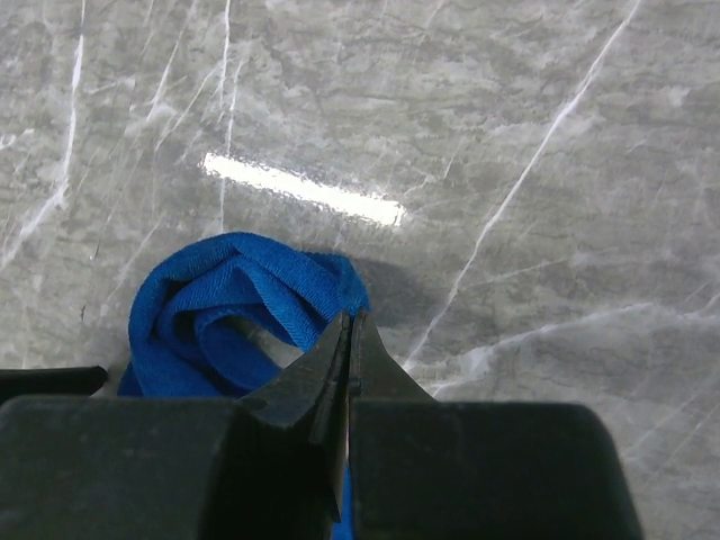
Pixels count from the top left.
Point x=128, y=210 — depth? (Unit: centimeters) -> roughly 25.8 cm
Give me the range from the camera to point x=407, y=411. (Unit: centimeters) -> roughly 3.3 cm
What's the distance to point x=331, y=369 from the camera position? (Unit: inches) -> roughly 3.7 in
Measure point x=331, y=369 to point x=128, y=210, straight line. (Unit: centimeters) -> roughly 21.8 cm
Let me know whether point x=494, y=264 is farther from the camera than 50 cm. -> no
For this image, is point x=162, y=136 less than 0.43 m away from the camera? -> yes
